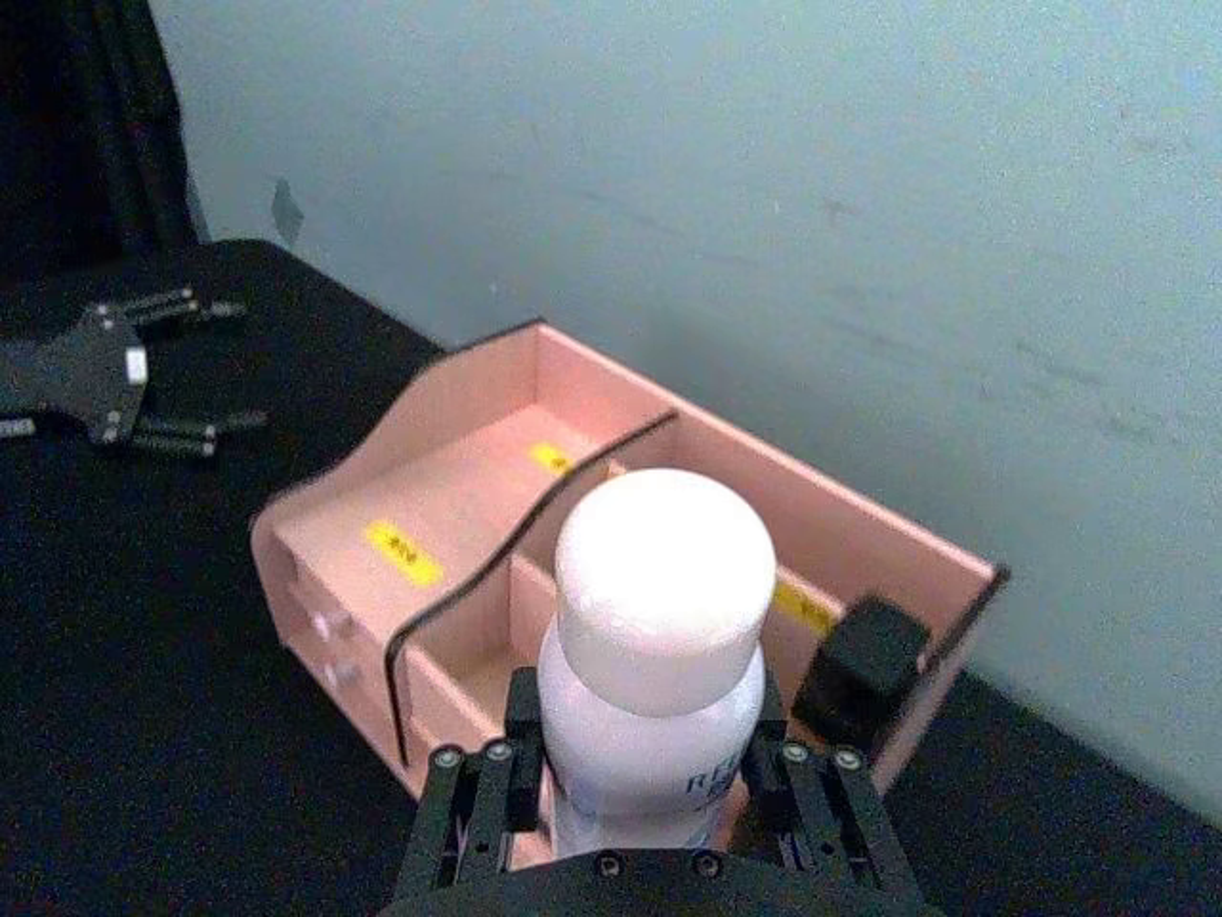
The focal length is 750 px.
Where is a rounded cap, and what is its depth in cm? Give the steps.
Location: (663, 554)
Endpoints: (665, 469), (665, 715)
Apparent span = 715 - 469 = 246 px
Physical span ≈ 3.9 cm
Distance from the camera = focal length * physical span / apparent span = 750 * 3.9 / 246 = 11.9 cm
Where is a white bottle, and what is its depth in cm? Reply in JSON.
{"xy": [652, 660], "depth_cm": 10.5}
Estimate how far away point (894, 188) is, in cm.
35.9
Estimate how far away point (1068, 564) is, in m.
0.378
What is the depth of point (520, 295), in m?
0.584
